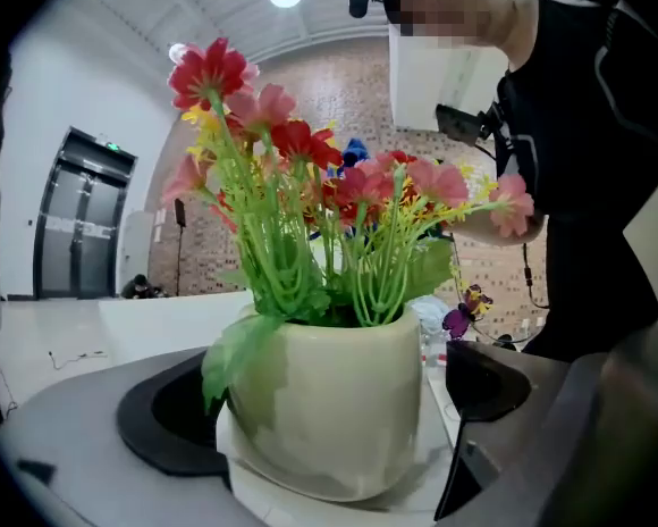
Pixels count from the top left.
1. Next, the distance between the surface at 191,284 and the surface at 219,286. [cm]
64 cm
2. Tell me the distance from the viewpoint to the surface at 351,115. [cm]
168 cm
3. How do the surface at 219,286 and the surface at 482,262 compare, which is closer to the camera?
the surface at 482,262
